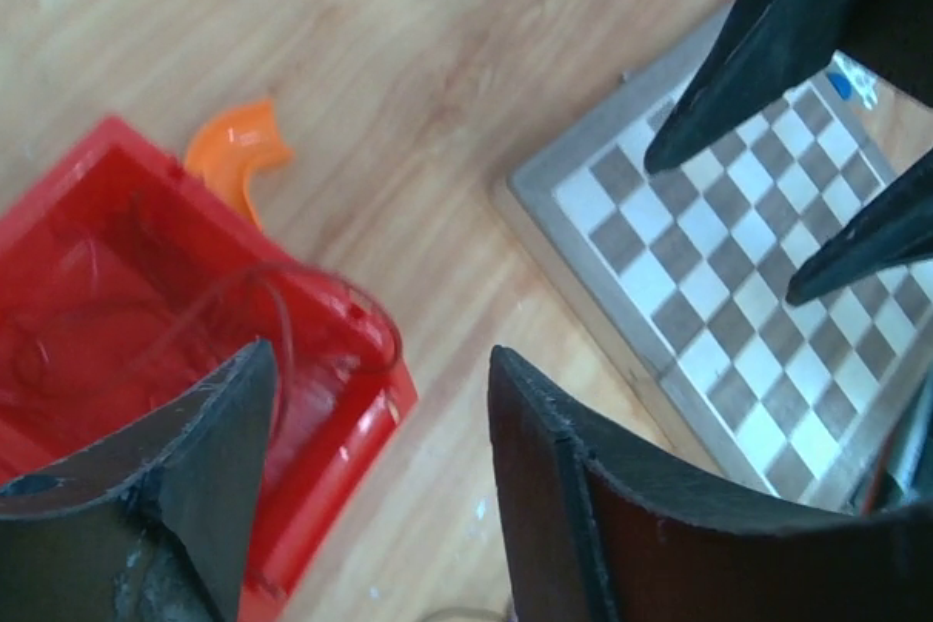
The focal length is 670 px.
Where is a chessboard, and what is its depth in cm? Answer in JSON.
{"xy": [773, 385], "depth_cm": 40.8}
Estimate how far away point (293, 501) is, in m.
0.287
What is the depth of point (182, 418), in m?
0.099
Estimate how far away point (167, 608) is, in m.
0.076
